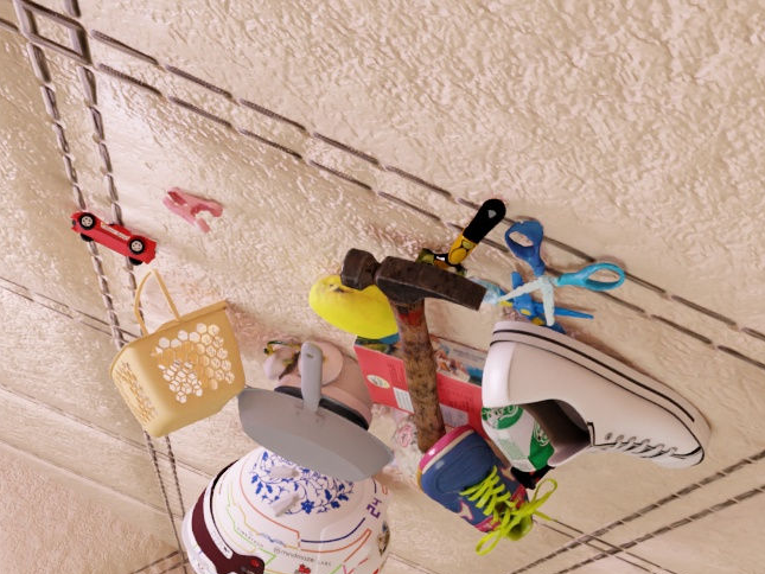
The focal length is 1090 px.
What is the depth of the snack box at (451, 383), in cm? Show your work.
Edge pixels: (355, 357), (485, 357)
Physical size across the line of sight: about 13.4 cm
Apparent size = 485 - 355 = 130 px
Depth = focal length * physical size / apparent size = 1090 * 13.4 / 130 = 112.4 cm
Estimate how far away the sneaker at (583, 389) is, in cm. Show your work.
Edge pixels: (486, 351), (702, 459)
Physical size across the line of sight: about 21.6 cm
Apparent size = sqrt((702 - 486)^2 + (459 - 351)^2) = 241 px
Depth = focal length * physical size / apparent size = 1090 * 21.6 / 241 = 97.7 cm
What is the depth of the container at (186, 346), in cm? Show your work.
Edge pixels: (156, 269), (156, 437)
Physical size across the line of sight: about 19.3 cm
Apparent size = 437 - 269 = 168 px
Depth = focal length * physical size / apparent size = 1090 * 19.3 / 168 = 125.2 cm
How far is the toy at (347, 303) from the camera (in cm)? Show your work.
Edge pixels: (308, 295), (397, 323)
Physical size across the line of sight: about 8.8 cm
Apparent size = sqrt((397 - 308)^2 + (323 - 295)^2) = 93 px
Depth = focal length * physical size / apparent size = 1090 * 8.8 / 93 = 103.1 cm
